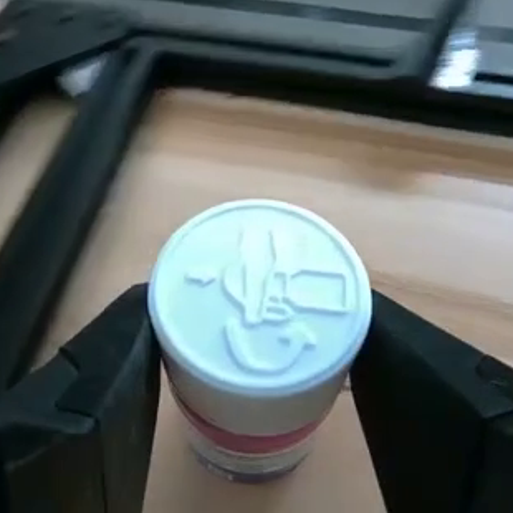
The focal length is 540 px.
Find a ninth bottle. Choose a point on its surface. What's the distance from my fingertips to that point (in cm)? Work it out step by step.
Where the fingertips would meet: pixel (263, 312), depth: about 11.0 cm
Ninth bottle: pixel (258, 330), depth: about 8.5 cm
Ahead = object depth - fingertip depth = 8.5 - 11.0 = -2.5 cm
Right of the fingertips: about -0.3 cm
Down from the fingertips: about -0.1 cm
Total distance = sqrt(ahead^2 + right^2 + down^2) = sqrt((-2.5)^2 + (-0.3)^2 + (-0.1)^2) = 2.5 cm
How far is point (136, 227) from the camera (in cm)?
19.0
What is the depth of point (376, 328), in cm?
8.8
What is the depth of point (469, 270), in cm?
17.5
